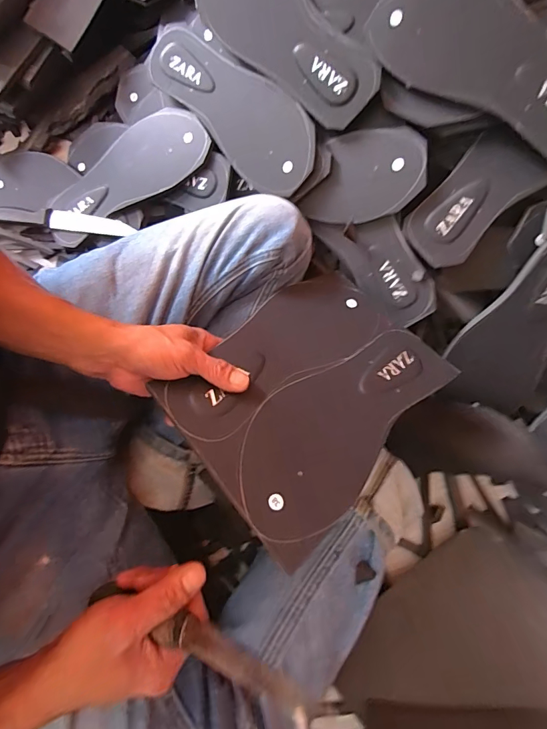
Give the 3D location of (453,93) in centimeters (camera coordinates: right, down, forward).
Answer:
(18.5, -28.1, 35.8)

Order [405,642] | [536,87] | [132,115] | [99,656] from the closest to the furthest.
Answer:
[99,656] → [536,87] → [132,115] → [405,642]

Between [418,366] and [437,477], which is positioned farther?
[437,477]

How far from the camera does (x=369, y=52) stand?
348 millimetres

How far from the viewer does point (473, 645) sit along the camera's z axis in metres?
0.49

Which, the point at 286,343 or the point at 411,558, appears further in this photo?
the point at 411,558

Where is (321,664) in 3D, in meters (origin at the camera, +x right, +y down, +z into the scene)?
(0.042, 0.270, 0.427)

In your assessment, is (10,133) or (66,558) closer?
(66,558)

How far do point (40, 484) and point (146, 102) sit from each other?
46.5 centimetres

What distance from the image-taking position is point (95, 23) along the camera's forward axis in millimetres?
418

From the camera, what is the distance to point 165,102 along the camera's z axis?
1.394ft

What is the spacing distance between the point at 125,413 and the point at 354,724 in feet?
1.45

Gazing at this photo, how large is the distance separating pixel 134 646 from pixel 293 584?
178 mm

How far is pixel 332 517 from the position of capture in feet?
1.01

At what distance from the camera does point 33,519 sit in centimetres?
39.0

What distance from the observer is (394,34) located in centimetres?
34.0

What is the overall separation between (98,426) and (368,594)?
1.071ft

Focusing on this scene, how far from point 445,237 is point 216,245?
0.26 metres

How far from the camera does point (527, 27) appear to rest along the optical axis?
31.6 cm

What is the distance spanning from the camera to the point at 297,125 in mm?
398

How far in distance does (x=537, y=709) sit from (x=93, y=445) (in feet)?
1.78

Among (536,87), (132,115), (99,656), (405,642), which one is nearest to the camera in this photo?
(99,656)

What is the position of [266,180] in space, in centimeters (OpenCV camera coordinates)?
(-0.9, -22.4, 42.6)
